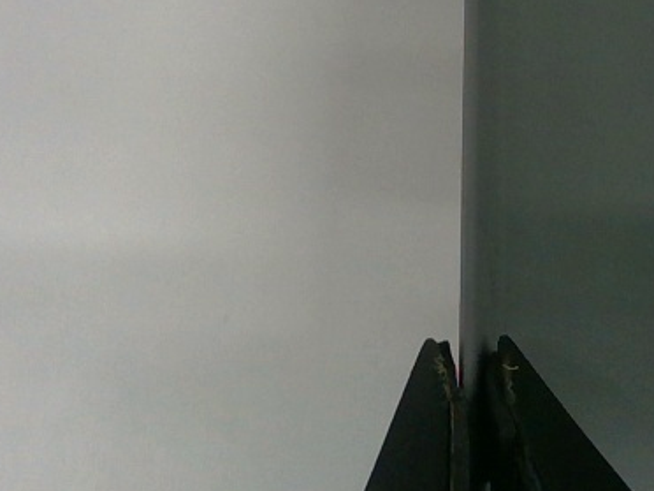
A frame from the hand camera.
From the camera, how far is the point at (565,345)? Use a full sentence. From the lens, the point at (565,345) is about 0.107 m away.
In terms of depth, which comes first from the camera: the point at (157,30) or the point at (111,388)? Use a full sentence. Looking at the point at (157,30) and the point at (111,388), what sits nearer the lens is the point at (111,388).
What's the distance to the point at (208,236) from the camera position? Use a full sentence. Relative to the camera, the point at (208,236) sits at a depth of 0.230 m.
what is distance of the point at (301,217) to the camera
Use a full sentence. The photo places the point at (301,217) at a depth of 0.232 m.
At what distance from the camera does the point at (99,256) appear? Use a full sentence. The estimated depth of the point at (99,256) from the camera is 0.229 m.
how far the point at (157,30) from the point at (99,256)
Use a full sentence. In the real scene, the point at (157,30) and the point at (99,256) are separated by 0.084 m, point to point.
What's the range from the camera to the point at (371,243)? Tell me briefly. The point at (371,243) is at a depth of 0.228 m.
